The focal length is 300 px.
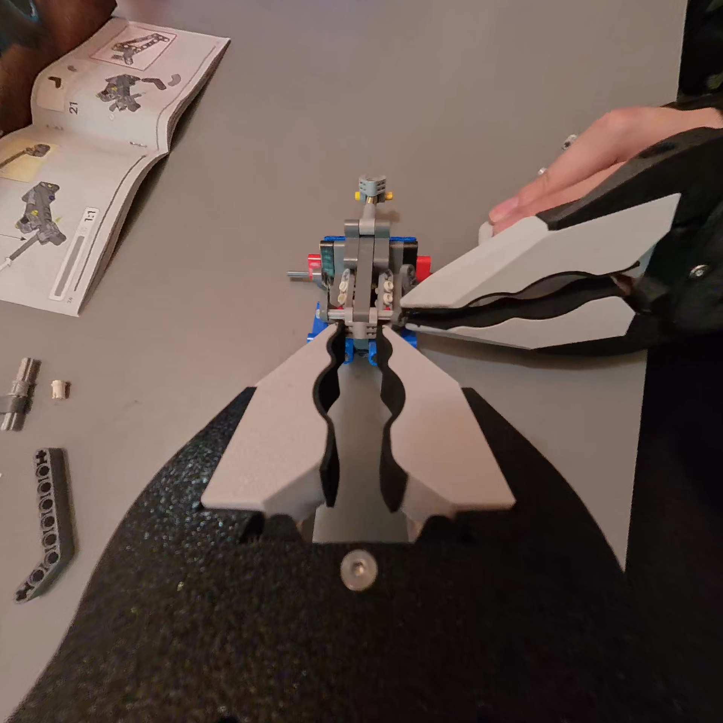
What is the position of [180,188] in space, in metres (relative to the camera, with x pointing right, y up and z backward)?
(-0.127, 0.122, -0.213)

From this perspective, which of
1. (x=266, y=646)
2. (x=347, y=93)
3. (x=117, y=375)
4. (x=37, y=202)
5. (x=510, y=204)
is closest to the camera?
(x=266, y=646)

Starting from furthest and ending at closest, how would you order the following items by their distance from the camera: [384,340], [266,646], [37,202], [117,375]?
[37,202], [117,375], [384,340], [266,646]

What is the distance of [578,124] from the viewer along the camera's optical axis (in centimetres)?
24.8

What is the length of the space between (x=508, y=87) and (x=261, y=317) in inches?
11.30

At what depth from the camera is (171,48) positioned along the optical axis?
25.2cm

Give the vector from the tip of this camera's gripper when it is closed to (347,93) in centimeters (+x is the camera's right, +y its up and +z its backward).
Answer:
(-1.1, 20.5, -9.6)

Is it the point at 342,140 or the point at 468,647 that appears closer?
the point at 468,647

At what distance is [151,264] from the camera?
0.637 feet

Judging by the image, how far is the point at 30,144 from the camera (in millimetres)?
207

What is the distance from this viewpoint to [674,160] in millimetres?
97

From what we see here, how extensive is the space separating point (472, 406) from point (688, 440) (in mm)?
167

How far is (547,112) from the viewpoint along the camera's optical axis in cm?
25.1

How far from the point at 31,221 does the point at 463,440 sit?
0.282 metres

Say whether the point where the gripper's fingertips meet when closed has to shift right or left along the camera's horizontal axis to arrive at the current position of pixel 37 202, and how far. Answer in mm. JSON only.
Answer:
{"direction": "left", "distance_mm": 207}

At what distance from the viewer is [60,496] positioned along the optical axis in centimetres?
14.9

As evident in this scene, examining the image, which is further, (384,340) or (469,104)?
(469,104)

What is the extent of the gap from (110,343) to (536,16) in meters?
0.461

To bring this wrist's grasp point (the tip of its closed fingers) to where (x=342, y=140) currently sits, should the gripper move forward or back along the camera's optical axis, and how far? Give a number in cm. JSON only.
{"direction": "forward", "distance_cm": 8.0}

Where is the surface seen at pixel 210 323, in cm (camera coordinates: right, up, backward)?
(-9.2, 2.3, -18.4)

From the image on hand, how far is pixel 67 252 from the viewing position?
0.616 feet

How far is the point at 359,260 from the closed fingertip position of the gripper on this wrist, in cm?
3.9

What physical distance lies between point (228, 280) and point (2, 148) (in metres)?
0.182

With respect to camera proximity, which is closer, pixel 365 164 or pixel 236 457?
pixel 236 457

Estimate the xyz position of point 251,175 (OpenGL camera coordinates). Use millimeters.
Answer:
(-79, 135, -219)

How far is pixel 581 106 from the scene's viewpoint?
0.835 feet

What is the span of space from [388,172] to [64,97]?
23.9 cm
